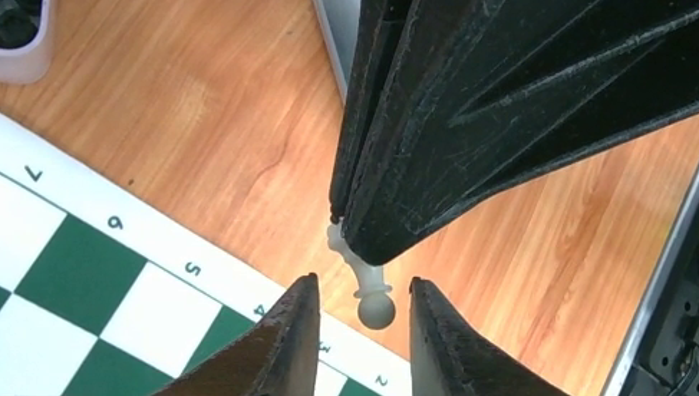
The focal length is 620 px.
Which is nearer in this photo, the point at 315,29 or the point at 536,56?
the point at 536,56

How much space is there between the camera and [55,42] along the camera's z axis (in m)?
0.25

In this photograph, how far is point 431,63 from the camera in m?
0.10

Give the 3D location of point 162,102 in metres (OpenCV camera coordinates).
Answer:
(-0.080, -0.041, 0.271)

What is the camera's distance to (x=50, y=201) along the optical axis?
25.0cm

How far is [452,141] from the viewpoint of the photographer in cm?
11.0

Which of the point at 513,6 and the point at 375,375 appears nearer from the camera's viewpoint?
the point at 513,6

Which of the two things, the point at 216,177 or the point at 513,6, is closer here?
the point at 513,6

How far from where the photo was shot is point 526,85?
0.10 m

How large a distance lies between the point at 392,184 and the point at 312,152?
0.19 meters

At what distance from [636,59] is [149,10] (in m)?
0.21

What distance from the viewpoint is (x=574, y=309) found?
1.203 feet

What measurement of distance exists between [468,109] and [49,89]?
0.20 meters

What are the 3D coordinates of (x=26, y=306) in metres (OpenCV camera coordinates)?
(-0.127, 0.043, 0.246)

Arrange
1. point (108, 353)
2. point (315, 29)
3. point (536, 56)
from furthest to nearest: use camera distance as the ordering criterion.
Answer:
point (315, 29), point (108, 353), point (536, 56)

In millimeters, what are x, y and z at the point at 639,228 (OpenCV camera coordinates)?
(186, 20, 391)

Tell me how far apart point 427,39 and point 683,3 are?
0.139 feet

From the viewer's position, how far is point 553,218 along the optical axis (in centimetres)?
36.0

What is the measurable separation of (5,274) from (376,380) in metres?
0.17

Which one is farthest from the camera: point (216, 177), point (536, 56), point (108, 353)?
point (216, 177)

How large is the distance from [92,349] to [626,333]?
0.31m

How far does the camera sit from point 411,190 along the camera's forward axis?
0.375 feet

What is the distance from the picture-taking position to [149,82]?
0.881ft
